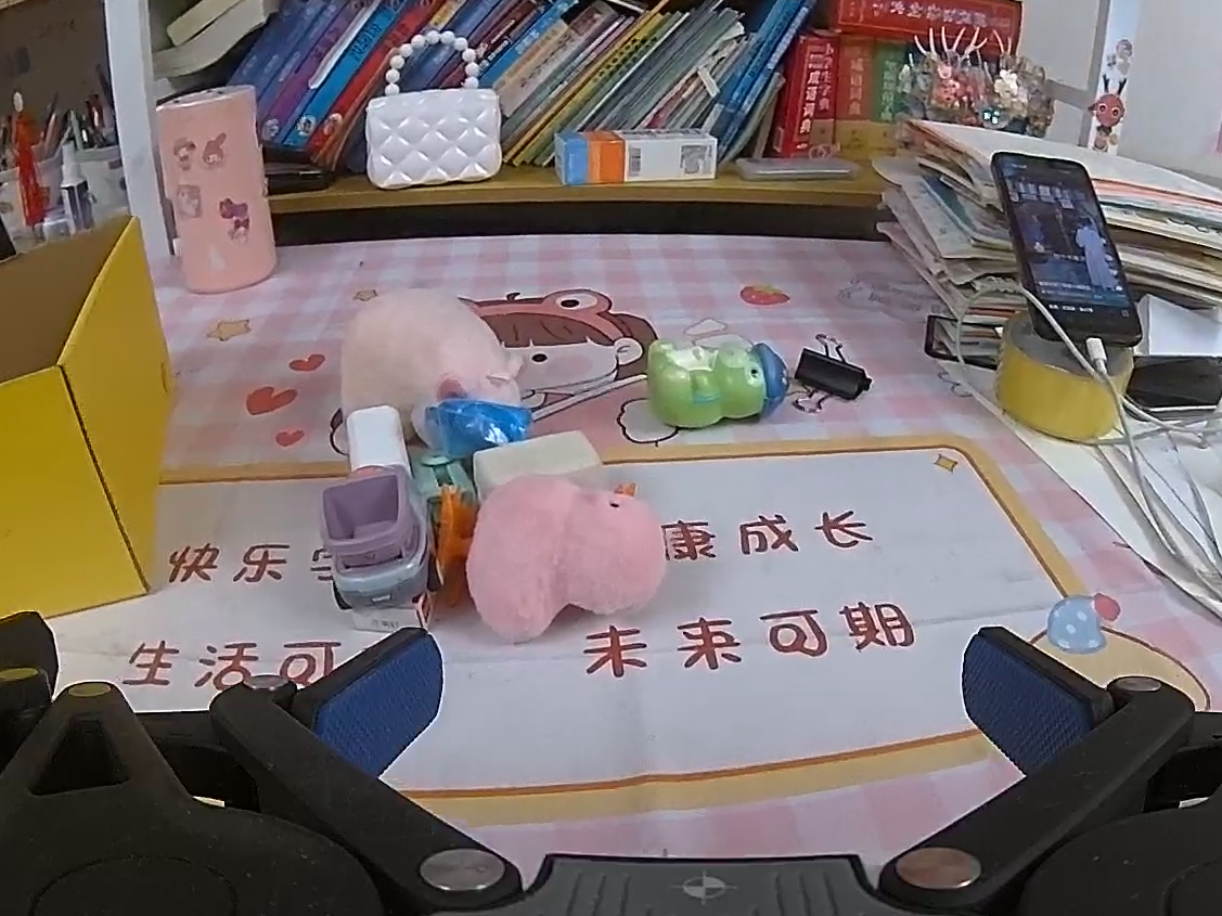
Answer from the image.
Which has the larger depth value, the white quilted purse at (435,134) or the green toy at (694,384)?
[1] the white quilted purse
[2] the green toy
[1]
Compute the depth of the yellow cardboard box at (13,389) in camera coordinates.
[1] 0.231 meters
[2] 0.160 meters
[1]
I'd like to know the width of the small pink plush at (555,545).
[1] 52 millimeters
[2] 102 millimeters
[1]
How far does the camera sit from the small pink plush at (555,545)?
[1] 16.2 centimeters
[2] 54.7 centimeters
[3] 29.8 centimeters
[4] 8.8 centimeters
[3]
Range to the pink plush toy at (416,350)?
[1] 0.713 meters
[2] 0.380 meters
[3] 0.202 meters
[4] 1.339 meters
[2]
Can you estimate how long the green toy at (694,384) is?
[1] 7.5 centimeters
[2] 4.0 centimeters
[1]
